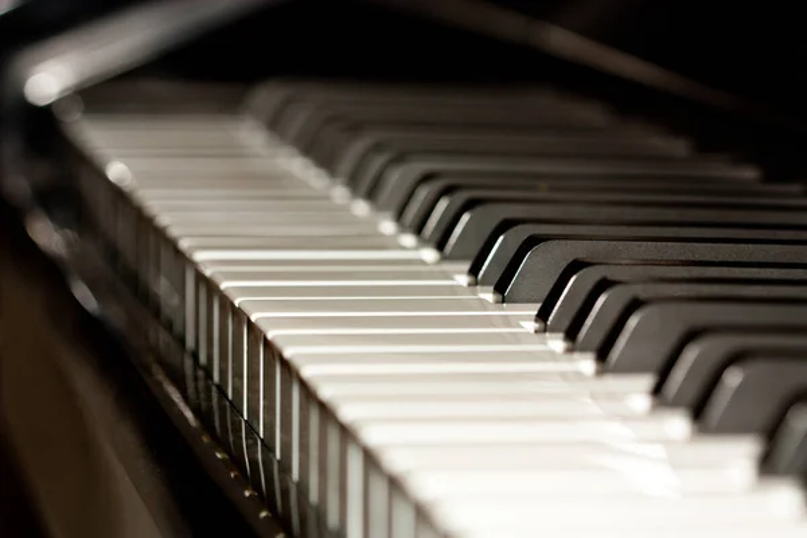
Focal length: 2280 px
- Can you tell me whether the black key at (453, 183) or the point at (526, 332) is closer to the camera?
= point at (526, 332)
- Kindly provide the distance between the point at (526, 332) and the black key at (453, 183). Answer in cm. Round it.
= 10
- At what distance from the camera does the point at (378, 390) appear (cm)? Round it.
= 37
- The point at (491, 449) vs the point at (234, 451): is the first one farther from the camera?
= No.
